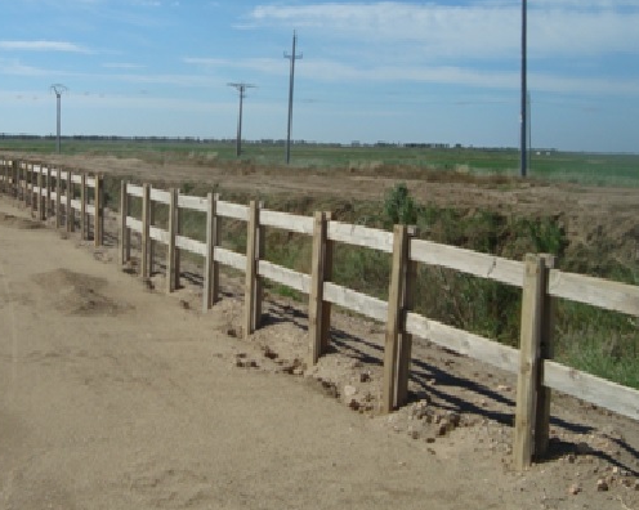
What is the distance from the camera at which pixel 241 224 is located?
20.8 m

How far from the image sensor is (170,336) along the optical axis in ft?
33.3

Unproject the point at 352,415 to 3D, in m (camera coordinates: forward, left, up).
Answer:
(7.51, -0.25, -1.24)

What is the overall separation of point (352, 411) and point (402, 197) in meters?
11.8

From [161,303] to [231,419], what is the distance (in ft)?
16.6

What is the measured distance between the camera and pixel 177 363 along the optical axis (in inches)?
353

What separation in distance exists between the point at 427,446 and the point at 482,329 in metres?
5.28

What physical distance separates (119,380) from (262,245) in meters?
2.45

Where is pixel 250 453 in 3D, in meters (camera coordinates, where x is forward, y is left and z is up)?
(6.53, 0.47, -1.34)

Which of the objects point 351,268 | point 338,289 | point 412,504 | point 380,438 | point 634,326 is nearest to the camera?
point 412,504

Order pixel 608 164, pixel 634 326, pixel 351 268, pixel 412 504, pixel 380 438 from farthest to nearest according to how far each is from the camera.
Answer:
pixel 608 164 → pixel 351 268 → pixel 634 326 → pixel 380 438 → pixel 412 504

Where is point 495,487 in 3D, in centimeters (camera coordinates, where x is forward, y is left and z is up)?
(600, -106, -141)

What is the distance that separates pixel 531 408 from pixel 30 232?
1589 cm

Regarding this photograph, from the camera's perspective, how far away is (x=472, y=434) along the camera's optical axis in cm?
682

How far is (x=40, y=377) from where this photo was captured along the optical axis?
8.25m

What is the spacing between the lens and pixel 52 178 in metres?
22.9

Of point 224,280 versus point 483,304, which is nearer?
point 483,304

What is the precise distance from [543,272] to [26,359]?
200 inches

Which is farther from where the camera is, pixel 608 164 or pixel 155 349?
pixel 608 164

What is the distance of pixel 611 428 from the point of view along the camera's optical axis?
7203 mm

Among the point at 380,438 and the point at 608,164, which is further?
the point at 608,164

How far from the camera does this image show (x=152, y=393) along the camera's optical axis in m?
7.89

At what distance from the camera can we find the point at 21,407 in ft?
24.2
